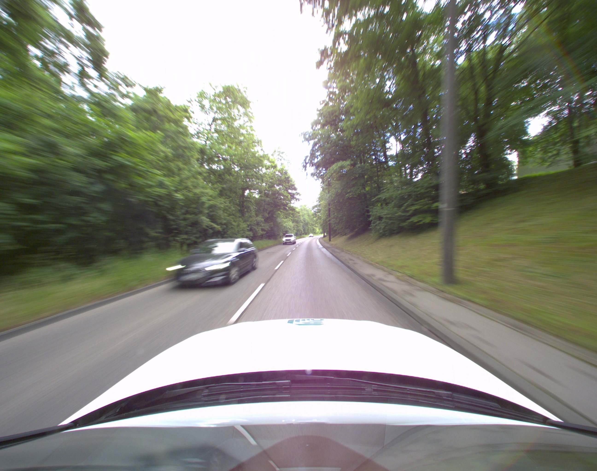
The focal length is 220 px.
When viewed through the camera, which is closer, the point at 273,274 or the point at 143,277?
the point at 143,277

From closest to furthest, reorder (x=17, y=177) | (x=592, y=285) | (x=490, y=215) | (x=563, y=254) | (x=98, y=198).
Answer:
1. (x=592, y=285)
2. (x=563, y=254)
3. (x=17, y=177)
4. (x=98, y=198)
5. (x=490, y=215)

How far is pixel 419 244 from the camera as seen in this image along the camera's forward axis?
33.2ft

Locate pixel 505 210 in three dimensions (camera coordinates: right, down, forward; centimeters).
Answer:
(786, -90, 864)

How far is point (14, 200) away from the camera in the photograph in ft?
16.7

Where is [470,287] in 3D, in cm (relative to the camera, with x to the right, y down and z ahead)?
(361, 113, 481)

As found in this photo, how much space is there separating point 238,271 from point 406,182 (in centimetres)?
1304

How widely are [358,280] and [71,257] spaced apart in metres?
10.1

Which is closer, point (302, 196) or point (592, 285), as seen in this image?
point (592, 285)

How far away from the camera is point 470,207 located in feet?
38.4

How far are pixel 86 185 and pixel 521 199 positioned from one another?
49.6ft

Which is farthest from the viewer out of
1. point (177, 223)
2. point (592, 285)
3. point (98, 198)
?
point (177, 223)

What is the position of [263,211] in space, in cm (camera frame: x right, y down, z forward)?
(-589, -334, 3335)

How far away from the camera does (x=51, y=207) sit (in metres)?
5.89

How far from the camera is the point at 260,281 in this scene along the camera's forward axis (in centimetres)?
736

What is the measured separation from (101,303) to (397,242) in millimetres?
12829

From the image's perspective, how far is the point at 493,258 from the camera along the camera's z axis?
19.1 feet

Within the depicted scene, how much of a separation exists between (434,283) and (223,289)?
18.7ft

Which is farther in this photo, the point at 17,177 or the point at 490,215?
the point at 490,215

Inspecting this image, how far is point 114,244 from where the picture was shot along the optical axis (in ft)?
32.4

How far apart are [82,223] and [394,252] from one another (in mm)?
12105

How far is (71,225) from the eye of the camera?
684cm

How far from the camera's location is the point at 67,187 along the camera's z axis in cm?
587
